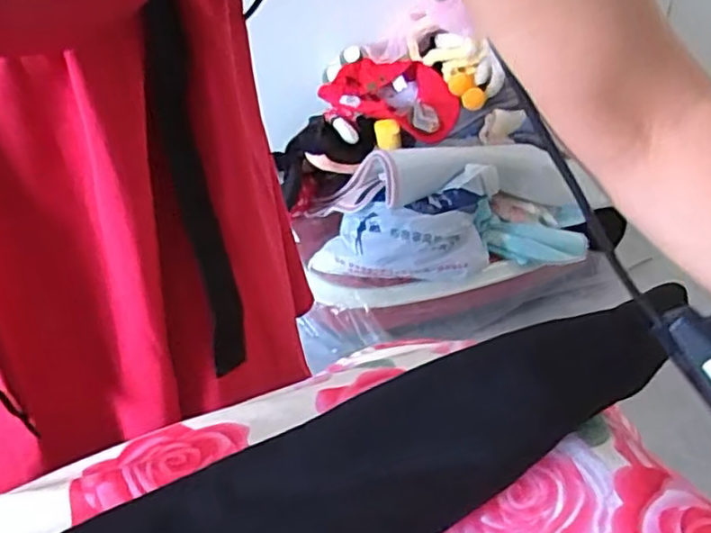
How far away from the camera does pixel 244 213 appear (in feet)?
1.724

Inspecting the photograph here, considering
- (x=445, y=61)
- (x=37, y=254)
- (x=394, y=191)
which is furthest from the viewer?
(x=445, y=61)

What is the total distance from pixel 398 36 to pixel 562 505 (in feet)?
3.531

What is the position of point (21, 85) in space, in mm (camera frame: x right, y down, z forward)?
(-201, -109, 400)

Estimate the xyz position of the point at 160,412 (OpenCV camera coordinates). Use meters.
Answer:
(-0.162, 0.122, 0.553)

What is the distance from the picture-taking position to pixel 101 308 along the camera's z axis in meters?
0.523

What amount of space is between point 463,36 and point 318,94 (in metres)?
0.301

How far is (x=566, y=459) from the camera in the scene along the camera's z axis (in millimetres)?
413

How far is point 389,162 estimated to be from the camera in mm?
1129

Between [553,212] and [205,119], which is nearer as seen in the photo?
[205,119]

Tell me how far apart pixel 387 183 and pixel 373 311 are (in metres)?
0.243

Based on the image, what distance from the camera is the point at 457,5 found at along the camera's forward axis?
47.35 inches

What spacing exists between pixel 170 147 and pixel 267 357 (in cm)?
21.9

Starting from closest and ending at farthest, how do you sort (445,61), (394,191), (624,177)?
(624,177) → (394,191) → (445,61)

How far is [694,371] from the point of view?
339 mm

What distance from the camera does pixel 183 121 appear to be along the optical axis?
0.461 meters

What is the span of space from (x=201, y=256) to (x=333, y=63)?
90.9 centimetres

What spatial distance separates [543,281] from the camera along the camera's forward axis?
1.357 m

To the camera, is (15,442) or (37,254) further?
(15,442)

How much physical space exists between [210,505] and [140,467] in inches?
3.03

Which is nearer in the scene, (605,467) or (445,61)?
(605,467)

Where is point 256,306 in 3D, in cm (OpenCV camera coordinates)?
(-8.4, 3.4, 56.6)

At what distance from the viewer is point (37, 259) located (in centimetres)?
47.4
